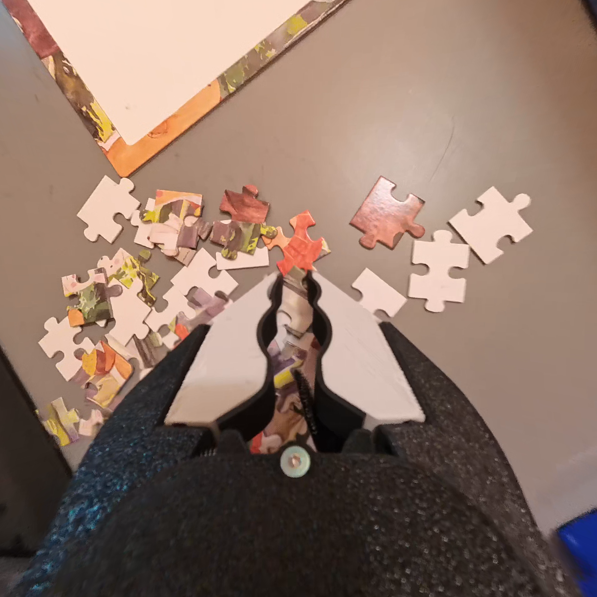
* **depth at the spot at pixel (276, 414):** 6.3 inches
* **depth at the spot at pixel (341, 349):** 3.3 inches
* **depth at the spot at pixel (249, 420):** 2.7 inches
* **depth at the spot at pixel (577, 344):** 5.7 inches
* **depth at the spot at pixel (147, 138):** 6.7 inches
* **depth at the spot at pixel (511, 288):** 5.8 inches
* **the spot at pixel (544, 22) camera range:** 5.8 inches
